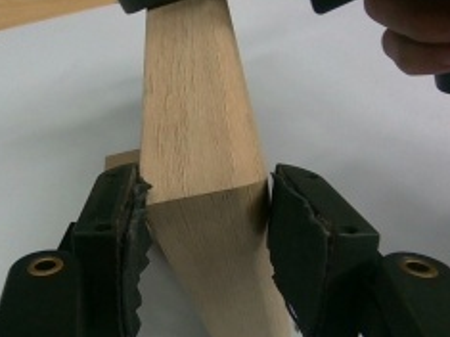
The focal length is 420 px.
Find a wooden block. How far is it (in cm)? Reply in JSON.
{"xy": [203, 171], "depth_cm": 9.3}
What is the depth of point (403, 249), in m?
0.24
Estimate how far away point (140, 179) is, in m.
0.10
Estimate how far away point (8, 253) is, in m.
0.20
